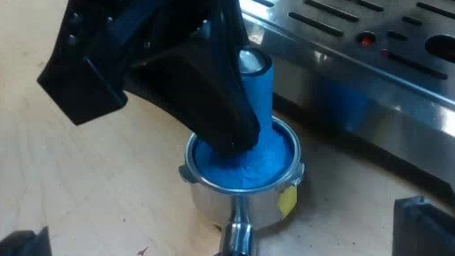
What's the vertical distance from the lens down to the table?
9.9 inches
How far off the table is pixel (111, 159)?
0.0 inches
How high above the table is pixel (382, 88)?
2.1 inches
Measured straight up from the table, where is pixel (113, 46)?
5.7 inches
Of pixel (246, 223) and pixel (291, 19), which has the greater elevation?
pixel (291, 19)
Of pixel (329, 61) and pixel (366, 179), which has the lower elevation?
pixel (366, 179)
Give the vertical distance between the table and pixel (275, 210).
0.7 inches
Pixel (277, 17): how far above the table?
2.2 inches
